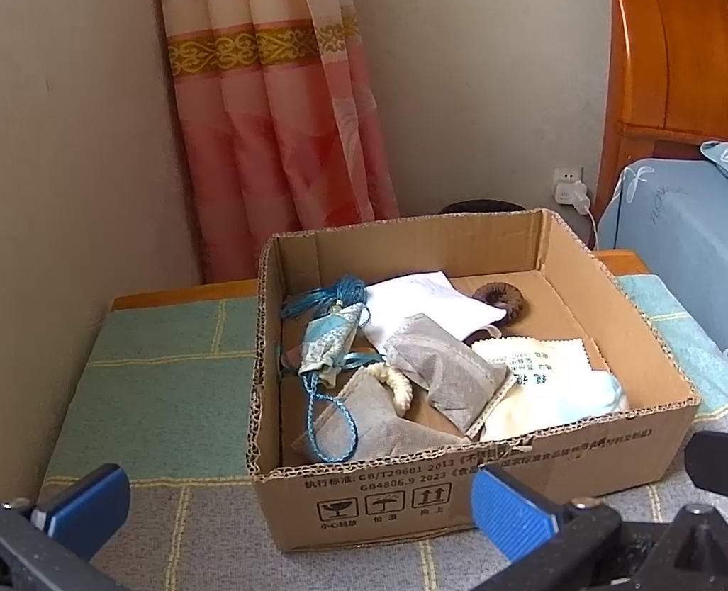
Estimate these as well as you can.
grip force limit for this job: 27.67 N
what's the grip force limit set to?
The grip force limit is 27.67 N.
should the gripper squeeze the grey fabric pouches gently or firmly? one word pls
Gently
Tell me: the spot at <197, 387> or the box located at <456, 493>, which is nearer the camera?
the box located at <456, 493>
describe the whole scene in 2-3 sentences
An open carton with small soft items inside sits on a green and grey patchwork cloth in what looks like a bedroom. Behind it are a pink and red curtain, a plain wall with a plugged-in charger, and a bed with a wooden headboard on the right. Blue-padded gripper fingers show along the bottom edge.
Measure how far the box located at <456, 493> and the spot at <494, 113> are from each other.
113.3 cm
Distance from camera: which is greater, the spot at <116, 167> or the spot at <117, 323>?
the spot at <116, 167>
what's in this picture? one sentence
An open cardboard box holding fabric pouches, a blue tasselled sachet and other soft items sits on a cloth-covered surface, with gripper fingers at the bottom of the frame.
